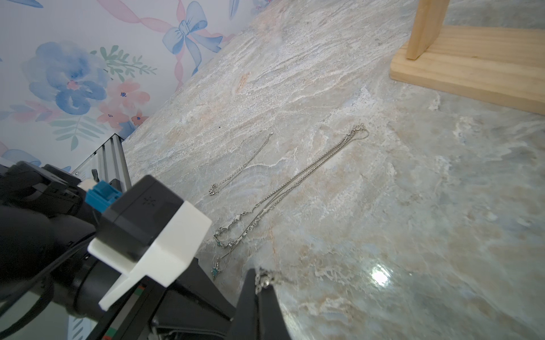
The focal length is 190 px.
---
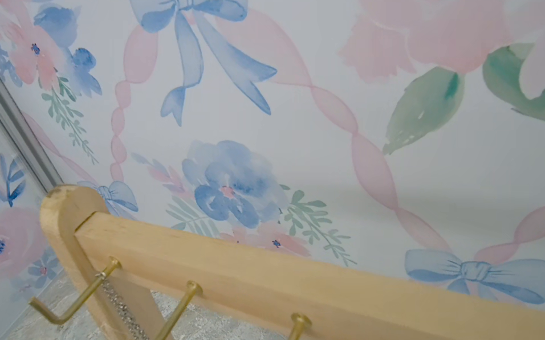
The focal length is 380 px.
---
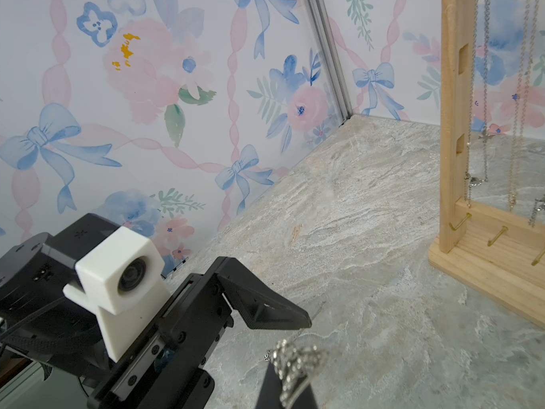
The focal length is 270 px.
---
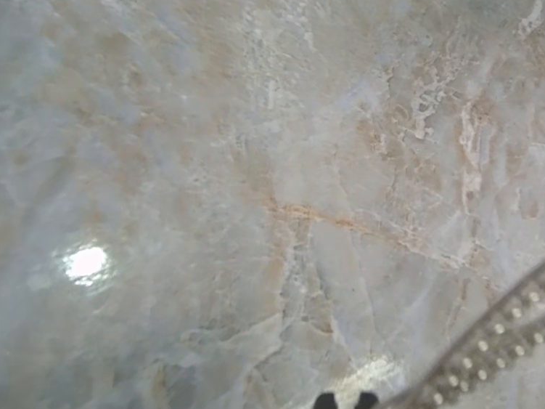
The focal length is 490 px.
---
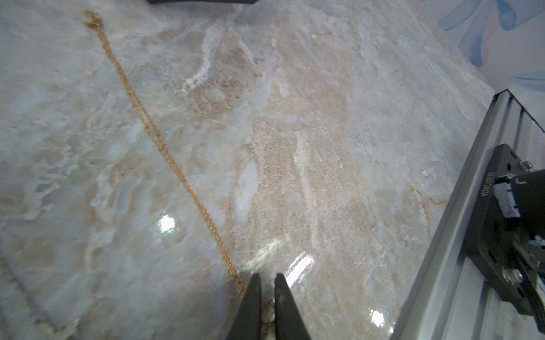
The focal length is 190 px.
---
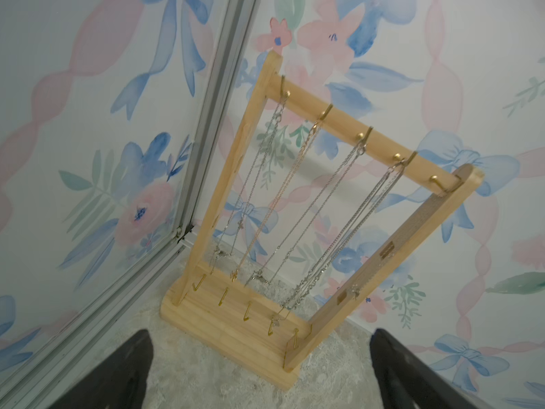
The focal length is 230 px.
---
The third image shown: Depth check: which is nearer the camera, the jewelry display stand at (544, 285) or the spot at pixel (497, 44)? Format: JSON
{"answer": "jewelry display stand at (544, 285)"}
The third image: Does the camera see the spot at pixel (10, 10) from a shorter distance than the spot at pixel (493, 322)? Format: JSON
{"answer": false}
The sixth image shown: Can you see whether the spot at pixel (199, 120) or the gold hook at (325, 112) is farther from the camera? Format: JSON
{"answer": "spot at pixel (199, 120)"}
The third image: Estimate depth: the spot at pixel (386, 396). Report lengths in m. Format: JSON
{"answer_m": 0.306}
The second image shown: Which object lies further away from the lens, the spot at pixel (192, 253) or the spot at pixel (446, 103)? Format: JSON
{"answer": "spot at pixel (446, 103)"}
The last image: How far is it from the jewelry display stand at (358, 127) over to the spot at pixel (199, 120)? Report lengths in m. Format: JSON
{"answer_m": 0.284}
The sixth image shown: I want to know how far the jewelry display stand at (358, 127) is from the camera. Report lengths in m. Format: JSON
{"answer_m": 0.230}
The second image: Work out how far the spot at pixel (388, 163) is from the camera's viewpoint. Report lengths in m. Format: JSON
{"answer_m": 0.414}
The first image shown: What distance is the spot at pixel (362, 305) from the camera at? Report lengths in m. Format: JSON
{"answer_m": 0.158}
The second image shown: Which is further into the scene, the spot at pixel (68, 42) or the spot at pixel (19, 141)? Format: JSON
{"answer": "spot at pixel (19, 141)"}
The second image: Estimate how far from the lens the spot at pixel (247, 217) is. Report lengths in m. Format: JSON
{"answer_m": 0.545}
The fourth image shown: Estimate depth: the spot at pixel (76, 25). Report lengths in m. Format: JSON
{"answer_m": 0.140}
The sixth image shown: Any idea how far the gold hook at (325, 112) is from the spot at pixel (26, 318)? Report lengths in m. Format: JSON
{"answer_m": 0.392}
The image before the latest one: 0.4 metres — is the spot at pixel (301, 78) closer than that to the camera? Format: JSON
{"answer": true}
